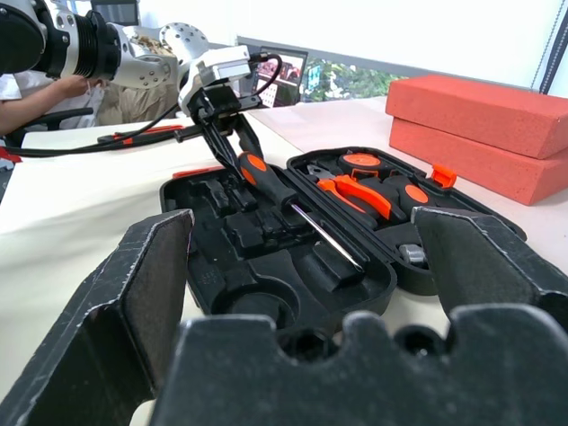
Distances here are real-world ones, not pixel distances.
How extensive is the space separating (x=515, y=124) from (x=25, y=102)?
1.19 metres

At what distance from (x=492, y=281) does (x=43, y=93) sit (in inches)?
49.58

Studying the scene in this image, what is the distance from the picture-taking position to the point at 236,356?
44 mm

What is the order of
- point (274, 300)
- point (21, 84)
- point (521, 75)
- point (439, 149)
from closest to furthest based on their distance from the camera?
point (274, 300), point (439, 149), point (521, 75), point (21, 84)

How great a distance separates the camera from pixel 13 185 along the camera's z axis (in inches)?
16.46

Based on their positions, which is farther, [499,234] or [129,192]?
[129,192]

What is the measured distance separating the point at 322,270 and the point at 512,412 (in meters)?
0.25

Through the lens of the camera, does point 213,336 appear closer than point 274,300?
Yes

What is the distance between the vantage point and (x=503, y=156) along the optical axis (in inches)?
16.33

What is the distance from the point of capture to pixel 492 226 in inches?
2.88

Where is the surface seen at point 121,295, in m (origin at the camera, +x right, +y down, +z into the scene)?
(-0.027, 0.014, 0.058)

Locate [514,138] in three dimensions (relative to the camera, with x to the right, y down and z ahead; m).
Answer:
(0.264, -0.085, 0.405)

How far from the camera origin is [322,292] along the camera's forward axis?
265 mm

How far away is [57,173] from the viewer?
453mm

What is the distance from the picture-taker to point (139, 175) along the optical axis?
1.487 feet

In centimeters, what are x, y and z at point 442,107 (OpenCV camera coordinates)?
(20.8, -13.9, 46.4)

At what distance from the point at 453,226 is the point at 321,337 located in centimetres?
5.0

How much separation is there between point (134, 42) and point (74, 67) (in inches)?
2.51

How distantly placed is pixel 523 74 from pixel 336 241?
628 millimetres

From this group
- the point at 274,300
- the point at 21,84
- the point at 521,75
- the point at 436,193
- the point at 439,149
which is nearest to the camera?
the point at 274,300

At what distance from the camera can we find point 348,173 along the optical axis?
1.411 feet

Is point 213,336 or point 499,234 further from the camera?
point 499,234

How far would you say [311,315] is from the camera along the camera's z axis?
241 millimetres
